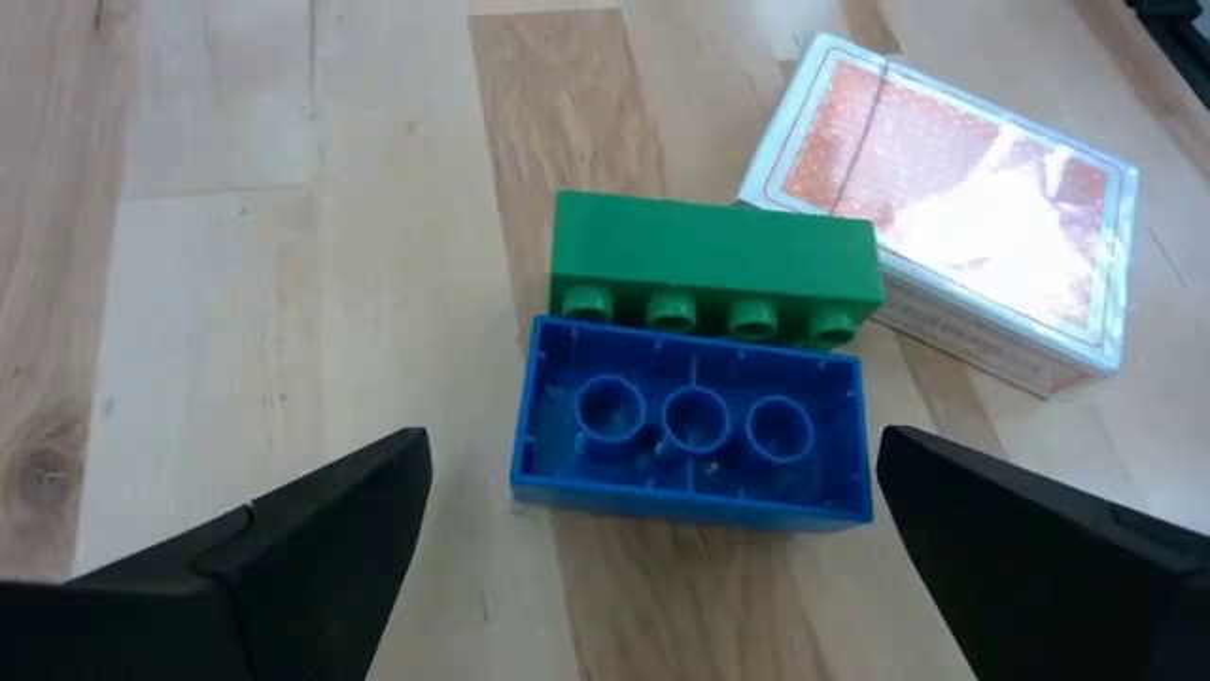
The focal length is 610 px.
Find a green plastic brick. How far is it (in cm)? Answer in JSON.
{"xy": [715, 260], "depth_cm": 11.5}
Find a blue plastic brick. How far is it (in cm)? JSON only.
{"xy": [694, 420], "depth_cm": 11.4}
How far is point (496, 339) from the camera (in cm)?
13.8
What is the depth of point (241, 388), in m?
0.127
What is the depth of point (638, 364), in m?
0.117
